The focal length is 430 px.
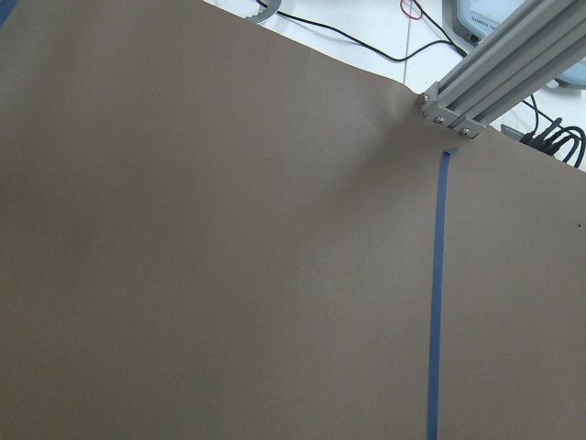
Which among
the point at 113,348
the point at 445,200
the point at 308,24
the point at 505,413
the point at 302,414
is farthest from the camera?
the point at 308,24

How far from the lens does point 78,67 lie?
0.323 metres

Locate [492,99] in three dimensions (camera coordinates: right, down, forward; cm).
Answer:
(18.5, -11.4, 39.6)

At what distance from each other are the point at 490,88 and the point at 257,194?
23.3 centimetres

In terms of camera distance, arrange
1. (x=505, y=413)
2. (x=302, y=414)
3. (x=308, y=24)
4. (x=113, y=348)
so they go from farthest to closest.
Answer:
(x=308, y=24), (x=505, y=413), (x=302, y=414), (x=113, y=348)

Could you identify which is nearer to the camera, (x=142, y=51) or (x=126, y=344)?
(x=126, y=344)

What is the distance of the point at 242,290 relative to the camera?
31.1cm

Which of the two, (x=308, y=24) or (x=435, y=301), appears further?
(x=308, y=24)

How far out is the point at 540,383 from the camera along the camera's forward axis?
379 mm

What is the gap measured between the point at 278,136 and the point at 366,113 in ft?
0.330

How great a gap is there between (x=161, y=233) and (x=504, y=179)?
358 mm

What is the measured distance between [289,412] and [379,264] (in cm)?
13.9

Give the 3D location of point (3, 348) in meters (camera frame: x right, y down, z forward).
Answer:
(-0.170, 0.074, 0.247)

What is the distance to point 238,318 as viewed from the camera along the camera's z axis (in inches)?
11.90

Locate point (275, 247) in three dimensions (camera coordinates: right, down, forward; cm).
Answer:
(-1.4, 2.0, 33.1)

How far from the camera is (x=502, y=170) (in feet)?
1.500

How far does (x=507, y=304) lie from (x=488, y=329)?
0.037m

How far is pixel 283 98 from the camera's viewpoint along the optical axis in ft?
1.257

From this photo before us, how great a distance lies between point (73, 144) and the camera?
0.302 m

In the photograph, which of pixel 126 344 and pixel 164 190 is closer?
pixel 126 344

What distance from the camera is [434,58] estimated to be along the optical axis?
0.645 m

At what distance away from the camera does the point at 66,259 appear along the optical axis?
275 millimetres

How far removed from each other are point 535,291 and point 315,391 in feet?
0.829
